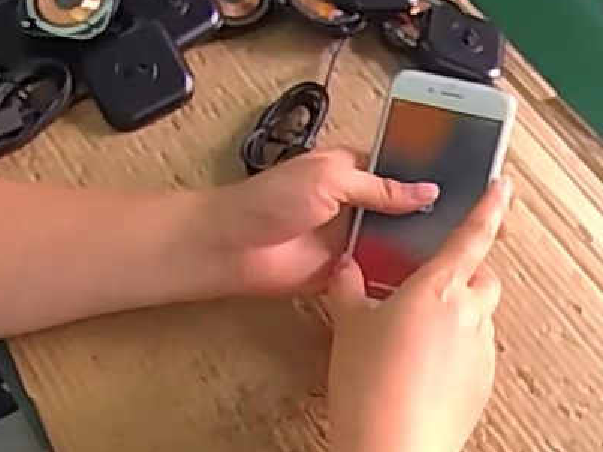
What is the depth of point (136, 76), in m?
0.512
